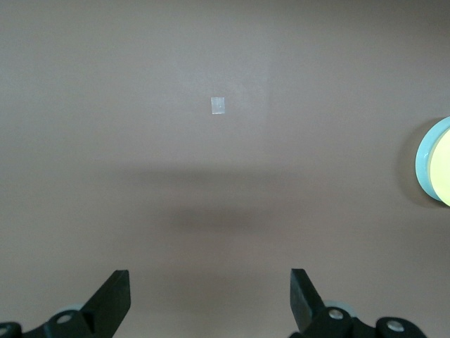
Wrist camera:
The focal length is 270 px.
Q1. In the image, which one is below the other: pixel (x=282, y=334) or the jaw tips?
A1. pixel (x=282, y=334)

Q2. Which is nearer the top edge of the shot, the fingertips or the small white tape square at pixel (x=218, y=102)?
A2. the small white tape square at pixel (x=218, y=102)

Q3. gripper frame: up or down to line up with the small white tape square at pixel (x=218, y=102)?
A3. up

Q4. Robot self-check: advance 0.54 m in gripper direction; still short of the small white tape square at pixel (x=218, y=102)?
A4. no

